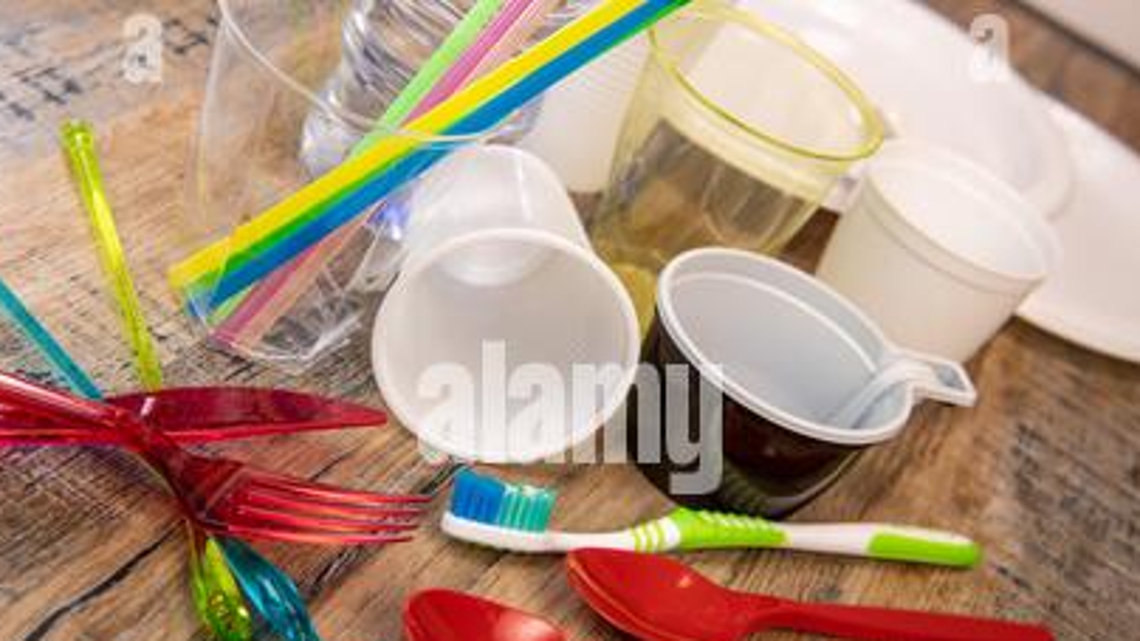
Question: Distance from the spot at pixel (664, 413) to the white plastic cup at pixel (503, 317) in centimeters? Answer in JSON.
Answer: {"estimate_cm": 6.0}

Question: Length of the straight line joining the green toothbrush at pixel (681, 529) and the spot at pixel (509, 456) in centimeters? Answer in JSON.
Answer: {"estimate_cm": 5.6}

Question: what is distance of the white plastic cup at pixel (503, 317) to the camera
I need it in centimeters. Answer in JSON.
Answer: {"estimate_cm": 57.3}

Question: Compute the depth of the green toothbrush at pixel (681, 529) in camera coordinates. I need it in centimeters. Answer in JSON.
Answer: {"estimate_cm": 54.6}

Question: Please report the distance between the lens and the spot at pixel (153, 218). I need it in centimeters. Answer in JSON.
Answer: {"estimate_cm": 57.6}

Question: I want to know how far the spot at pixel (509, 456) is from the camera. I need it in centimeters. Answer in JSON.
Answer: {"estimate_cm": 54.6}

